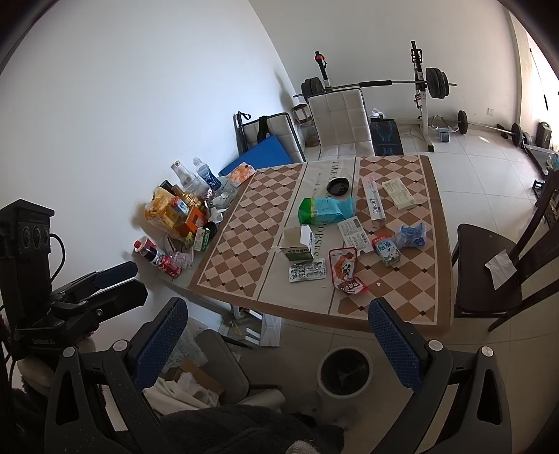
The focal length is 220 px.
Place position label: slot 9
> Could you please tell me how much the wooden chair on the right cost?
I'm sorry, but the photo doesn't show what the chair cost.
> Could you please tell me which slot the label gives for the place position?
The label gives slot 9 for the place position.
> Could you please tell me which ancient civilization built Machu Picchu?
Machu Picchu was built by the Inca civilization.
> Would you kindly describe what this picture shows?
A wide-angle view shows a checkered table with assorted small packages and bottles on it, in a tiled room with chairs and weightlifting equipment, with black gripper parts in the foreground.
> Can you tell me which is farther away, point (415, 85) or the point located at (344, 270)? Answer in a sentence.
Of point (415, 85) and the point located at (344, 270), the more remote from the camera is point (415, 85).
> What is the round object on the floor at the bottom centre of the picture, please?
A round, dark, open bin.
